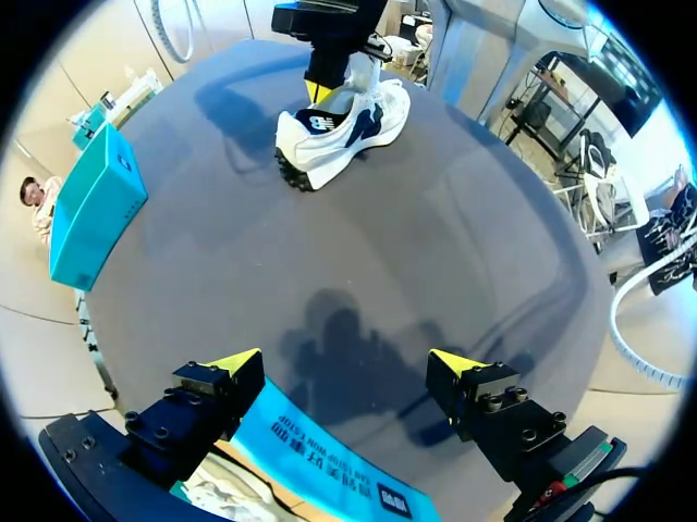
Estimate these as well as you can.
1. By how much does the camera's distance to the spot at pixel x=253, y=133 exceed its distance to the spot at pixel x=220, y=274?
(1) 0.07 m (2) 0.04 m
1
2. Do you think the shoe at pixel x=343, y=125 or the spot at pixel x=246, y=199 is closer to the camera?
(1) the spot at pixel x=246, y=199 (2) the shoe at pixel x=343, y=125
2
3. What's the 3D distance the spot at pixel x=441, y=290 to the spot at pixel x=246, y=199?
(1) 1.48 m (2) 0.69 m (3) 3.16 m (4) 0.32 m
4
